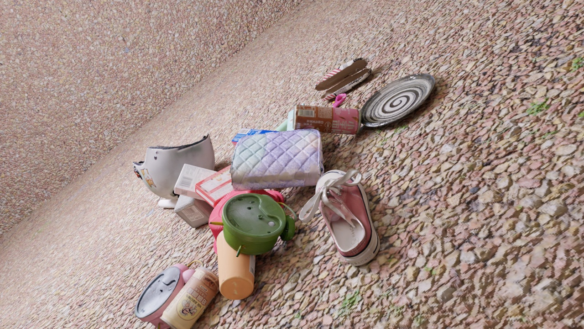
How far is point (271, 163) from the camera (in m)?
0.853
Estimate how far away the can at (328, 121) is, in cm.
92.7
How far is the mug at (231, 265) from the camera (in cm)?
76.8
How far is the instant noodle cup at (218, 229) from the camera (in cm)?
91.5
